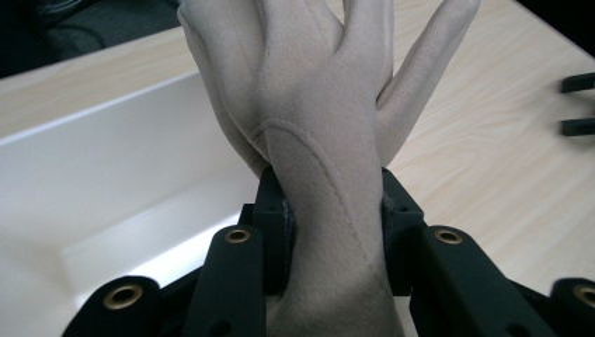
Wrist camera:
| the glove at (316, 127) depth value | 0.09 metres |
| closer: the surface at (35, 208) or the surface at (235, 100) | the surface at (235, 100) |
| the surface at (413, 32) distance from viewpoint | 0.47 metres |
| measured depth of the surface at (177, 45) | 0.41 metres |
